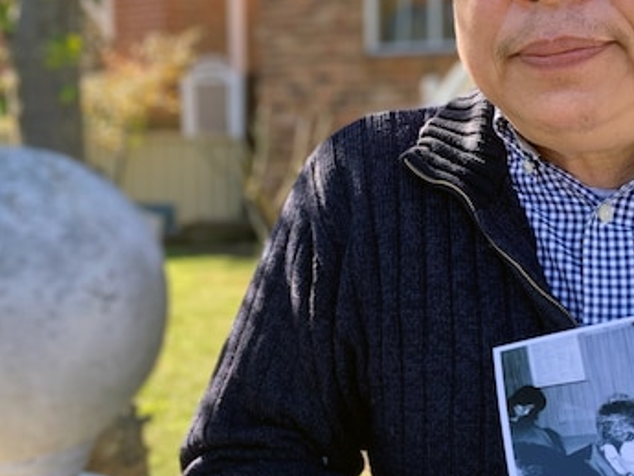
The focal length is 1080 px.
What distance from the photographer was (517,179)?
1304 mm

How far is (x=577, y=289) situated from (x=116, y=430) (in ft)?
6.50

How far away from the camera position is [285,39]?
35.2 feet

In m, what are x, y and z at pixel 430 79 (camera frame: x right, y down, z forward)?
(0.98, -1.35, 9.12)

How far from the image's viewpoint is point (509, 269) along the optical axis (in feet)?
4.02

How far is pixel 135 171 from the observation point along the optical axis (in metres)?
13.2

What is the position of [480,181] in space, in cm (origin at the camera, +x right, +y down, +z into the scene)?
(19, -7, 126)

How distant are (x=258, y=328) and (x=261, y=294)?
1.7 inches

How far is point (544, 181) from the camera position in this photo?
4.23 feet

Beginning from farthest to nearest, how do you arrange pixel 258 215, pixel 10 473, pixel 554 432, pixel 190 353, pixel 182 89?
pixel 182 89 → pixel 258 215 → pixel 190 353 → pixel 10 473 → pixel 554 432

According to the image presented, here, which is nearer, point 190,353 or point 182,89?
point 190,353

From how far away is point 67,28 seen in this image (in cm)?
332

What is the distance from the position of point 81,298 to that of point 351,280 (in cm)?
54

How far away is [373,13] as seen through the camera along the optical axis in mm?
10126

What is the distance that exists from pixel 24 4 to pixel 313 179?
2.18 meters

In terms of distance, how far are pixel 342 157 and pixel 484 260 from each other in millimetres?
234

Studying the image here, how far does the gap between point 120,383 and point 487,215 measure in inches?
29.2

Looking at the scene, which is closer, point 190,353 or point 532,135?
point 532,135

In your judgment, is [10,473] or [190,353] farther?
[190,353]

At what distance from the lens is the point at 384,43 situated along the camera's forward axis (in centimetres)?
1020

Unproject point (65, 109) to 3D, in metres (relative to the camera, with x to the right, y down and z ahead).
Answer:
(-0.75, -0.39, 3.33)

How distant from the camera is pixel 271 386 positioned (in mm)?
1260

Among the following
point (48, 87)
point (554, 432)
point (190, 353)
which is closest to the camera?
point (554, 432)
